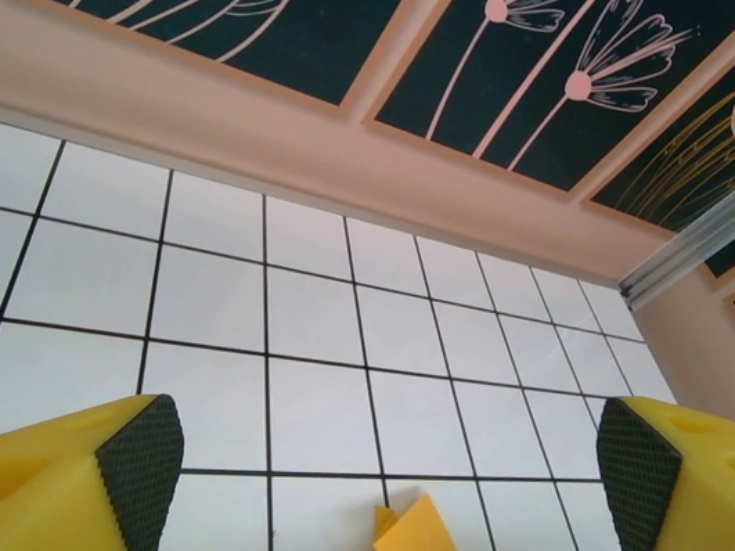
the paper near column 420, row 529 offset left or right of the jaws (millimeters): 27 right
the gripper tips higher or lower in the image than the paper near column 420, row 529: higher
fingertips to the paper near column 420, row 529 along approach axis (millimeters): 206
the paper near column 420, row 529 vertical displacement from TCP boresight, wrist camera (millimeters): 333 down
